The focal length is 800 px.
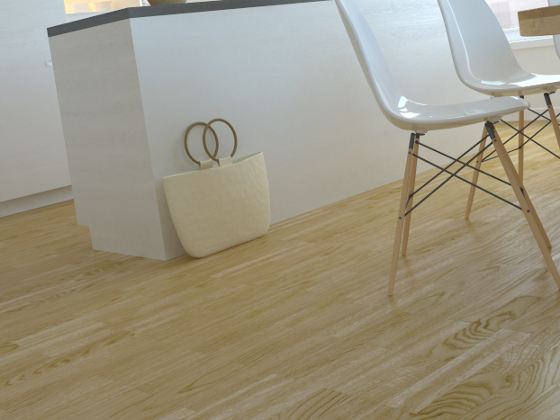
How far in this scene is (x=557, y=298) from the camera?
2103mm

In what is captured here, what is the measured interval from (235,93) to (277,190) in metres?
0.47

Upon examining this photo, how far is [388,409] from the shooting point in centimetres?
161

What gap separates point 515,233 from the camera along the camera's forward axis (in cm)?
275

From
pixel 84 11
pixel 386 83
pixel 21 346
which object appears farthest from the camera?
pixel 84 11

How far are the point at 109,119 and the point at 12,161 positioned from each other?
1.62 metres

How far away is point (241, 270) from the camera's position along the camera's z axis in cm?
273

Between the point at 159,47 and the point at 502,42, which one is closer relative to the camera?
the point at 159,47

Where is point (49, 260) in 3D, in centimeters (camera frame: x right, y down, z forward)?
(-94, 21, 325)

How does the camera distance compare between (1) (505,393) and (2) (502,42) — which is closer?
(1) (505,393)

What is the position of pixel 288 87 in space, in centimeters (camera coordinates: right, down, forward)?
(4, -53, 342)

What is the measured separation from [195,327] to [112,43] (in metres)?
1.25

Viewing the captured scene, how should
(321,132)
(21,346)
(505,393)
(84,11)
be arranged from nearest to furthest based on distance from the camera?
(505,393) → (21,346) → (321,132) → (84,11)

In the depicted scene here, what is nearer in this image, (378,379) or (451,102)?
(378,379)

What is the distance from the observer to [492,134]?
7.22ft

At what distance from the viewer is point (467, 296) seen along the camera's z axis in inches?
86.5

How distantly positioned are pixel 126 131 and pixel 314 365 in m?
1.45

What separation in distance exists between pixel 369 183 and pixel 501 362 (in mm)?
2123

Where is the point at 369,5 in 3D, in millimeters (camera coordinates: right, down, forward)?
(434, -983, 3798)

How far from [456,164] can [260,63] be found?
1.41 meters

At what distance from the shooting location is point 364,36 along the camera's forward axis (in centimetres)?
243

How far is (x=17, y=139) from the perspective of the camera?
4.44 m

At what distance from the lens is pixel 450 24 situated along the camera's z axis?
2.95 meters
